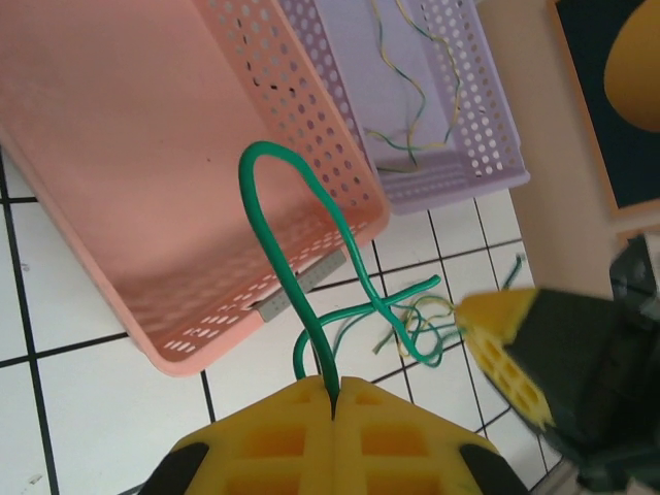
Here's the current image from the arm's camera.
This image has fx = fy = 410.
<question>Estimate depth: the spot at pixel (234, 198). Give it in millimetres.</question>
<answer>344</answer>
<question>How distant is the spot at pixel (546, 281) from the pink basket at (155, 207)? Give it in millimetres.</question>
<answer>583</answer>
<question>Of the spot at pixel (533, 375) and the pink basket at (155, 207), which lies nearer to the camera?</question>
<answer>spot at pixel (533, 375)</answer>
